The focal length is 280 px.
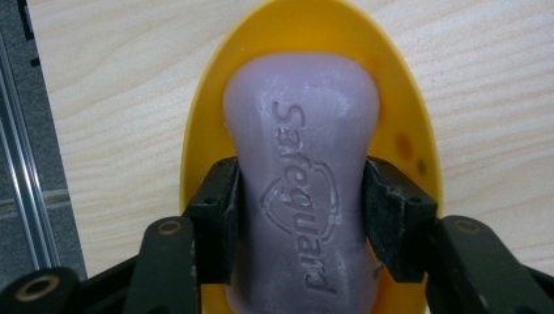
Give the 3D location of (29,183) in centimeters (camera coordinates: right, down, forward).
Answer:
(-75.3, 8.0, 85.5)

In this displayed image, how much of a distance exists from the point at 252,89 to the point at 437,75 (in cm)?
10.1

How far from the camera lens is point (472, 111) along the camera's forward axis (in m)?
0.132

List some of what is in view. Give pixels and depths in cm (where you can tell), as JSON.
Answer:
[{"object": "lilac soap bar", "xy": [301, 131], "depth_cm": 7.5}, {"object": "yellow oval dish", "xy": [401, 118]}]

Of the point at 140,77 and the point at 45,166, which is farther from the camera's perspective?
the point at 45,166

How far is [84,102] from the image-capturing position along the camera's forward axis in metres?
0.152

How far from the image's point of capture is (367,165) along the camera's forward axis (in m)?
0.090

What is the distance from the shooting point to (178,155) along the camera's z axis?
14.8 centimetres

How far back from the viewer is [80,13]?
0.495ft

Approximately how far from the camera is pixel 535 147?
13.0 centimetres

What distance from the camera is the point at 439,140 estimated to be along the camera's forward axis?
13.4 centimetres

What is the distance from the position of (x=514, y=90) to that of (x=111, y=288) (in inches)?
6.79

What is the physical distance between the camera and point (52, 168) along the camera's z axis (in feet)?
2.831

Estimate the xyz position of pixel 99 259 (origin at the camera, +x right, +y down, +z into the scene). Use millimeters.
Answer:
(-97, 56, 154)

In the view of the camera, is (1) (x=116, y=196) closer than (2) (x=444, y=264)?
No

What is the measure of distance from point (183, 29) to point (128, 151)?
0.070 meters

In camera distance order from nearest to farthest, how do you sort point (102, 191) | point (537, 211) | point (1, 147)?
point (537, 211) → point (102, 191) → point (1, 147)

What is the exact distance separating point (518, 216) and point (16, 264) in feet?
3.983
